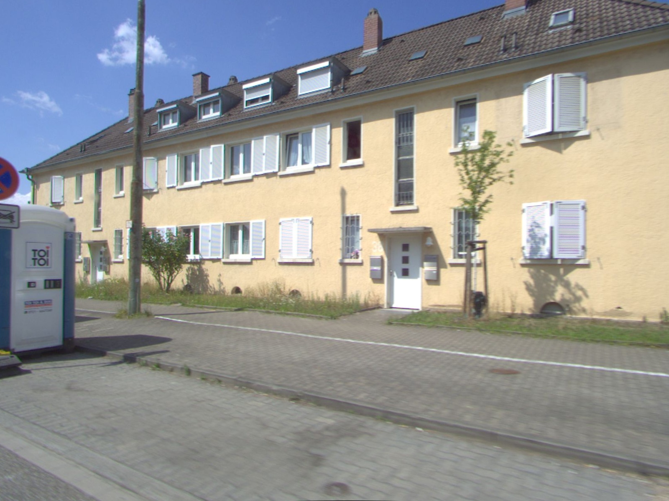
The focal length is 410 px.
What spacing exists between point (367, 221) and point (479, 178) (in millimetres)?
4241

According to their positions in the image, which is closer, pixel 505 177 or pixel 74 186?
pixel 505 177

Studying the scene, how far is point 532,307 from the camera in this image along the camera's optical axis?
393 inches

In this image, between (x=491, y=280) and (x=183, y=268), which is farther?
(x=183, y=268)

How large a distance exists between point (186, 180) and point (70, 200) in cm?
845

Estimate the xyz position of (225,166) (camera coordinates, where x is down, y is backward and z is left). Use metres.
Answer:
(-3.08, -15.82, 4.15)

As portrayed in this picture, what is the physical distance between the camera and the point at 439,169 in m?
11.3

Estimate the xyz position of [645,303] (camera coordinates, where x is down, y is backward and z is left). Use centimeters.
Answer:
(113, -880, -681)

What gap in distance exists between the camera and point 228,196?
15693mm

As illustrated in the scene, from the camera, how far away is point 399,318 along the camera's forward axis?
9361 mm

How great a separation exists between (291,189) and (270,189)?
93 centimetres

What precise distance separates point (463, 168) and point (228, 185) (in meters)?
8.84

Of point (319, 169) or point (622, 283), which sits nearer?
point (622, 283)

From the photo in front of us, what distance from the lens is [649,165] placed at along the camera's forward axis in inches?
350

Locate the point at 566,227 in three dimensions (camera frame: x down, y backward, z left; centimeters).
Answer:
(-51, -952, -547)

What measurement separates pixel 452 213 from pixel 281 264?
610 centimetres

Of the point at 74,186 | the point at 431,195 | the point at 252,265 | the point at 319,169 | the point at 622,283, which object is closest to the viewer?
the point at 622,283

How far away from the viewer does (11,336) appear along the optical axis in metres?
6.16

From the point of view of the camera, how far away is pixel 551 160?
9.90 metres

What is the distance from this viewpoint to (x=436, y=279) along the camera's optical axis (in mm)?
11267

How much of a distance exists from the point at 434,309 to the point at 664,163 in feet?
20.0

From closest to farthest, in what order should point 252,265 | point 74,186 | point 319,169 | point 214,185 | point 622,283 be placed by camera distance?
point 622,283 < point 319,169 < point 252,265 < point 214,185 < point 74,186

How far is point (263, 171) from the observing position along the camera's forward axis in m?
14.7
